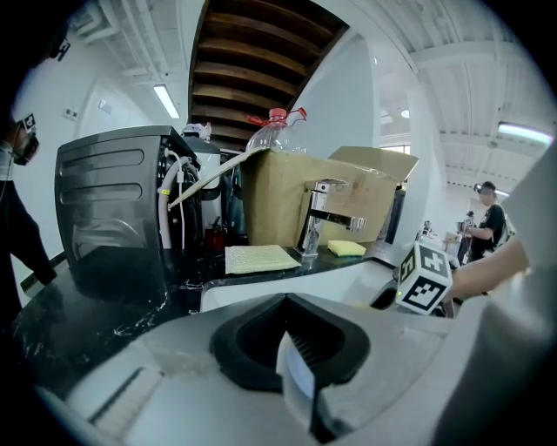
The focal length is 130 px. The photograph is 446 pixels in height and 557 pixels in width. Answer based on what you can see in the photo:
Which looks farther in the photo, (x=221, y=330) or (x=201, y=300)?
(x=201, y=300)

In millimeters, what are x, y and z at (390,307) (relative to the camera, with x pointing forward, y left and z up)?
(184, -211, -160)

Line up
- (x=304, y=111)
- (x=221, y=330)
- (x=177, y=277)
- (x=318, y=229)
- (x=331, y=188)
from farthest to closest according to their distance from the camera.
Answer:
(x=304, y=111) → (x=331, y=188) → (x=318, y=229) → (x=177, y=277) → (x=221, y=330)

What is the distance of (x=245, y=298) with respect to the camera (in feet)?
0.671

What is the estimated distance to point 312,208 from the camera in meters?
0.274

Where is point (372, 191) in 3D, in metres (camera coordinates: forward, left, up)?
(0.380, -0.308, 0.114)

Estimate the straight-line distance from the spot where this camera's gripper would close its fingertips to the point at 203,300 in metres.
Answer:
0.123

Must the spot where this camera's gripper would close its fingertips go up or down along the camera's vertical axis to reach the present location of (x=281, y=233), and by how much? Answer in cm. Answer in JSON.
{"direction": "up", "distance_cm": 3.3}

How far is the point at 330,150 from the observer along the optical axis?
0.983 meters

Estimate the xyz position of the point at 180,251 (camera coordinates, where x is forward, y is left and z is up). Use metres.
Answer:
(0.227, 0.204, -0.054)

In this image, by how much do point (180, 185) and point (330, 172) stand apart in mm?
440

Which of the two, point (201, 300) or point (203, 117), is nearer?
point (201, 300)

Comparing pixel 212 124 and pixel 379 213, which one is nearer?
pixel 379 213

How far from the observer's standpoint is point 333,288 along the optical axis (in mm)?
290

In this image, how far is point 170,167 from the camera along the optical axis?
1.030 feet

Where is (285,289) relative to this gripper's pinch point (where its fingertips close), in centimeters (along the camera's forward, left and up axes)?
(12.4, 0.0, -6.9)

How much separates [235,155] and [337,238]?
0.685 m

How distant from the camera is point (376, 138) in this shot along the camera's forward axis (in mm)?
656

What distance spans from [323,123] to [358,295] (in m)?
1.400

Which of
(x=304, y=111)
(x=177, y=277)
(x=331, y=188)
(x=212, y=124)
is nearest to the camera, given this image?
(x=177, y=277)

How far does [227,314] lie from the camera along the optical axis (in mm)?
64

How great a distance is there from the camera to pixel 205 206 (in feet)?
3.256

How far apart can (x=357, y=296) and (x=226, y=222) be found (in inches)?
50.93

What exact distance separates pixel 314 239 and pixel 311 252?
0.032 meters

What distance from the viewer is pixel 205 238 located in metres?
0.764

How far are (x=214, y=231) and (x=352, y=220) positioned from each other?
0.763 meters

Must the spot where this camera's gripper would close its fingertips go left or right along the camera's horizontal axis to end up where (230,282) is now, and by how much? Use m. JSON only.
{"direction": "left", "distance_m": 0.085}
